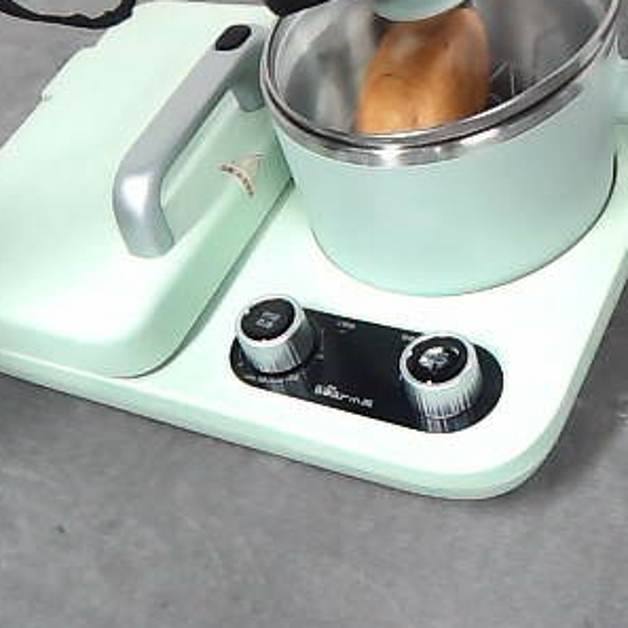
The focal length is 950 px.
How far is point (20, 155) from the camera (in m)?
0.540
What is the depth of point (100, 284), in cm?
46.2
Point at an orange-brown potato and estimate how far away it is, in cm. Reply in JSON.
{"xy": [426, 79], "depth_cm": 41.0}
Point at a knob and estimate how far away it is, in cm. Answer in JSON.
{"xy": [275, 333], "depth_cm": 43.5}
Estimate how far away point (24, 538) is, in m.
0.498
